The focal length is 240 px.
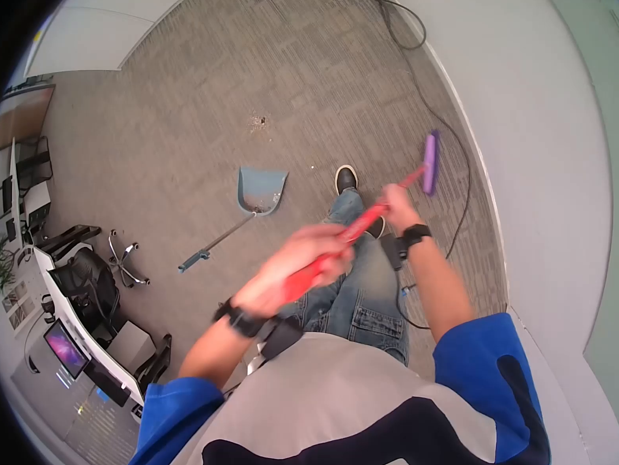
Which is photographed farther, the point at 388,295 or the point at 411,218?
the point at 388,295

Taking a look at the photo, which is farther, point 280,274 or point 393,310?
point 393,310

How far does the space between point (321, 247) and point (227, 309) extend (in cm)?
13.2

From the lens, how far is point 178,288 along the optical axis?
175.6cm

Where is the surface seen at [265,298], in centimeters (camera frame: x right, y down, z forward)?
(-5.0, 7.1, 25.8)

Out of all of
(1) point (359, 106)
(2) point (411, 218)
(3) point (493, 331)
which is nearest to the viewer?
(3) point (493, 331)

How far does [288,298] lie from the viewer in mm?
253

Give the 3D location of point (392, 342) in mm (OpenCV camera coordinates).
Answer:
(164, 223, 437)

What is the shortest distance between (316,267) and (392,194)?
27.7 centimetres

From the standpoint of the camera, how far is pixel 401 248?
425 mm

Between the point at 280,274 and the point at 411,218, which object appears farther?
the point at 411,218

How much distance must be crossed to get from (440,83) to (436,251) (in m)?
0.999

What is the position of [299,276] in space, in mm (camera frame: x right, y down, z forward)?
(-11, 46, 255)

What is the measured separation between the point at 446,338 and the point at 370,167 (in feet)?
3.173

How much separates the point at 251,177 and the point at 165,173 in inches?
26.11

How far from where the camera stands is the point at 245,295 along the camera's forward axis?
0.261 meters

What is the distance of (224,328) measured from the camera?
263 mm

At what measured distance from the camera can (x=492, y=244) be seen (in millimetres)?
1078

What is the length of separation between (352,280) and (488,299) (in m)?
1.192

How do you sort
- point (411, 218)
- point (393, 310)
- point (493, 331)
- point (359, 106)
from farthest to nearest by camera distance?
point (359, 106)
point (393, 310)
point (411, 218)
point (493, 331)

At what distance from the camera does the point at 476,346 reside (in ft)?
0.714

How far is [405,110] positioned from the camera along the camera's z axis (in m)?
0.976

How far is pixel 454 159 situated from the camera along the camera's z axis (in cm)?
100.4
